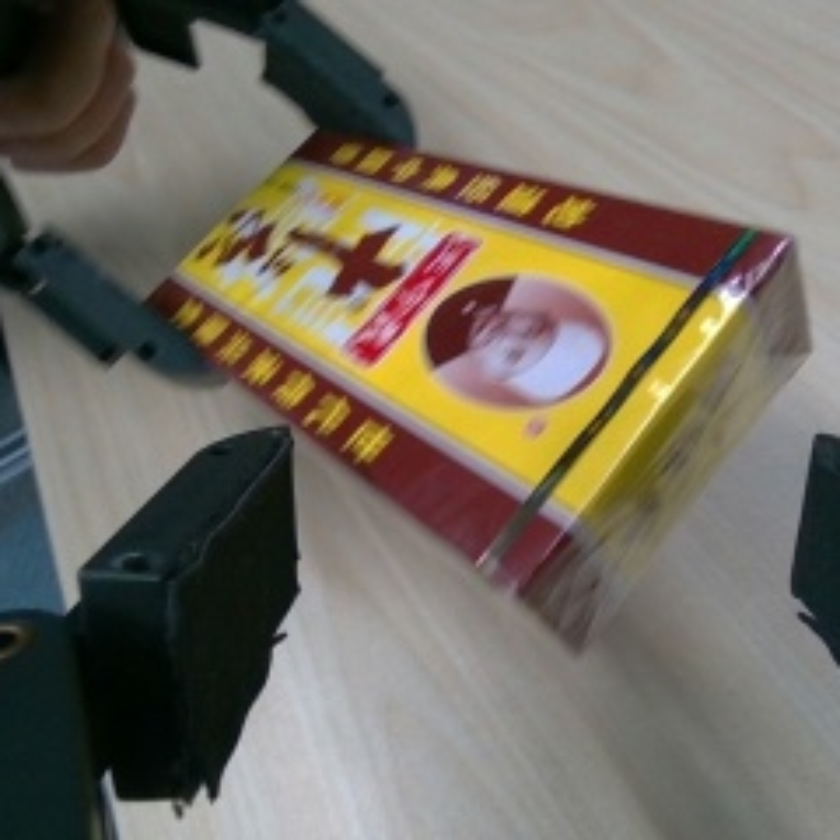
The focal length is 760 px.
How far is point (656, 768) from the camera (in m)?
0.15
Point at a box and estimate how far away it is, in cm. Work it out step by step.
Position in the image: (519, 337)
Edges: (365, 475), (586, 191)
Span in the image = √((586 − 365)² + (475 − 191)²) = 360 px
Real span ≈ 5.7 cm
Depth = focal length × real span ÷ span in the image = 760 × 5.7 ÷ 360 = 12.0 cm
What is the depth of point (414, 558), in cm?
19.0
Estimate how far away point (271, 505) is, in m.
0.09
